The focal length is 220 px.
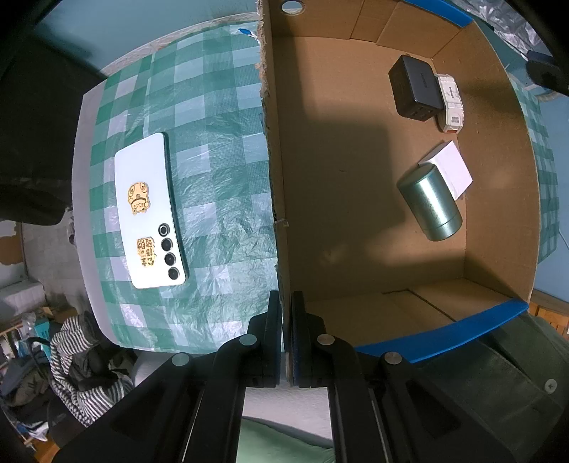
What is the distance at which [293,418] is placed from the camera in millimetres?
509

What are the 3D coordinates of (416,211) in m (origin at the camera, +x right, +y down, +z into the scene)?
(0.122, -0.025, 0.171)

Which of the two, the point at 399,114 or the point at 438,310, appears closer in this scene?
the point at 438,310

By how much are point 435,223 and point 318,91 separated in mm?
169

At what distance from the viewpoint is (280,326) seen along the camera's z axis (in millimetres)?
97

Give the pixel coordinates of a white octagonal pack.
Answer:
[451,103]

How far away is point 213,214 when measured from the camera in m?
0.20

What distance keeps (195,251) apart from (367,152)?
19.2 centimetres

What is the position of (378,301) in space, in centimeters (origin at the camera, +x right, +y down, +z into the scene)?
(8.9, 5.7, 18.3)

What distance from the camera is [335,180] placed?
0.19m

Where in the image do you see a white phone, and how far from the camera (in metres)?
(149, 210), 0.192 metres

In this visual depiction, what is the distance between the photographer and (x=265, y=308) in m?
0.21

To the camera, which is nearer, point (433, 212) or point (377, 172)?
point (433, 212)

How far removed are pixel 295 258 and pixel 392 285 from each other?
105mm

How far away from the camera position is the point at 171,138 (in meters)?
0.19

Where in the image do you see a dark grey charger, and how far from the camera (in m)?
(414, 87), 0.142 m

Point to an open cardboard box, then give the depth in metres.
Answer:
(338, 178), 0.191 metres

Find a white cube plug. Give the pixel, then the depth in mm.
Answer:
(450, 169), 161 mm

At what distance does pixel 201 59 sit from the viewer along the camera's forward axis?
0.17 metres

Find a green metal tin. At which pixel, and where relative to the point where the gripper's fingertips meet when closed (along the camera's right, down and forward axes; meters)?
[429, 205], offset (0.127, -0.064, 0.027)

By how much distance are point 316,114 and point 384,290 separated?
0.613 ft

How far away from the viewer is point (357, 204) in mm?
193
